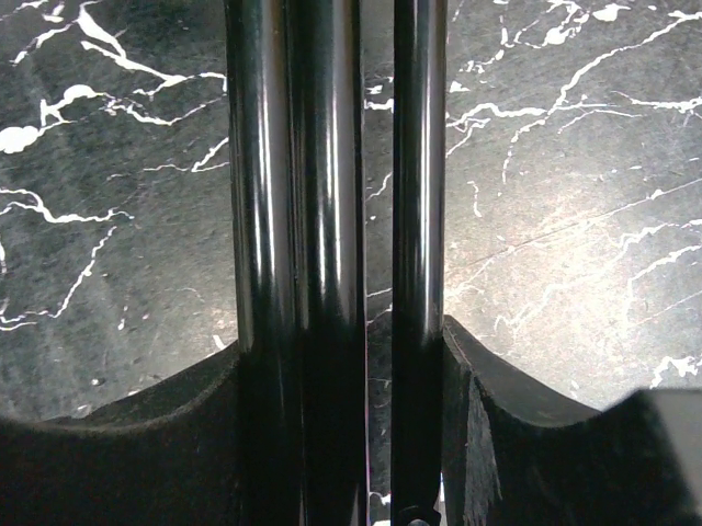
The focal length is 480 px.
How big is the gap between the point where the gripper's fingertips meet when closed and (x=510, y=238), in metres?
0.064

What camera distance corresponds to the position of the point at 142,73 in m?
0.170

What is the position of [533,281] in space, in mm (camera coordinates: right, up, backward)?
(66, -7, -167)

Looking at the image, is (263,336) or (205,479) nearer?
(205,479)

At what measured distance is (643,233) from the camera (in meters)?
0.167

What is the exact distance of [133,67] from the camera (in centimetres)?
17.0

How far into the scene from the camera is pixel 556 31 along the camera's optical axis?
0.555ft

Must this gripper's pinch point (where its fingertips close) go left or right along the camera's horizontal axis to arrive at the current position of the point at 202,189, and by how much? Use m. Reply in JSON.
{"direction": "left", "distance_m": 0.054}

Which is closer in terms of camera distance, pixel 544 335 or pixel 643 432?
pixel 643 432

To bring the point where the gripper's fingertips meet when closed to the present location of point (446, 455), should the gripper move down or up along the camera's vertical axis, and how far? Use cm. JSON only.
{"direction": "down", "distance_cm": 2.6}

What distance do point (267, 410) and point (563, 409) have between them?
6.0 cm

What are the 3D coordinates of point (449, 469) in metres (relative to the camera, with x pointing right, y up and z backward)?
(0.022, -0.046, -0.104)

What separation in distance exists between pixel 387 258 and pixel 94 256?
0.100m

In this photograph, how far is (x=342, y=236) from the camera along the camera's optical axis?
0.355 ft

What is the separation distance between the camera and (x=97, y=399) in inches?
6.57

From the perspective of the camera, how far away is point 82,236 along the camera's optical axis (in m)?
0.168

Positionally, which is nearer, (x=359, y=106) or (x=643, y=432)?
(x=643, y=432)

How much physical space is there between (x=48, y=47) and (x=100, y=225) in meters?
0.064

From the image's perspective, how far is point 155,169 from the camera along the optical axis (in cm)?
16.9

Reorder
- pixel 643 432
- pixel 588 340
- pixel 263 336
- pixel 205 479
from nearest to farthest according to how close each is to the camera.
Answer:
1. pixel 643 432
2. pixel 205 479
3. pixel 263 336
4. pixel 588 340

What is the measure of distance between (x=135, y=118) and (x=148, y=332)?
7.4cm

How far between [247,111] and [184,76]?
0.288 ft

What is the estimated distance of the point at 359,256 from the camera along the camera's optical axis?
0.372ft

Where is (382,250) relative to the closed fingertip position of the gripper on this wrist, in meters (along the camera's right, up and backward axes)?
(0.009, 0.024, -0.018)

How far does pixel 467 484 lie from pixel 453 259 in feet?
0.310

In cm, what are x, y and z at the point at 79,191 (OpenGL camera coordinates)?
(-9.3, 2.5, -16.9)

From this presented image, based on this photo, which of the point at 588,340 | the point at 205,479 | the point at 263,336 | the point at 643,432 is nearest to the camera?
the point at 643,432
